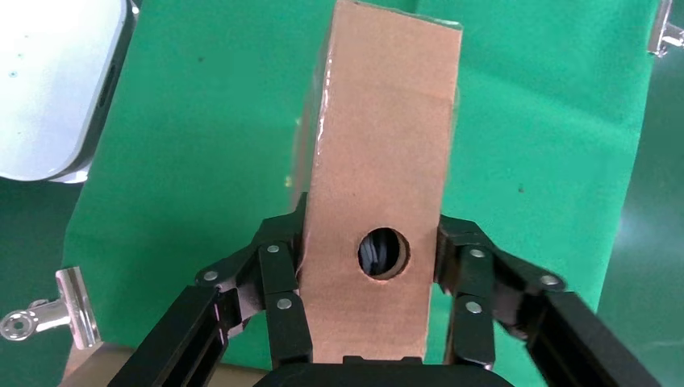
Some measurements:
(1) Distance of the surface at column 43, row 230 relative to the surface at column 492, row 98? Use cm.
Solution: ~48.6cm.
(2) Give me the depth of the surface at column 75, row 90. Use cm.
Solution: ~33.7cm.
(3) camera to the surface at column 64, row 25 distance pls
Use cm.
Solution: ~33.8cm.
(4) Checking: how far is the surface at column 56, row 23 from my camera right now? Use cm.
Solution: ~33.8cm.
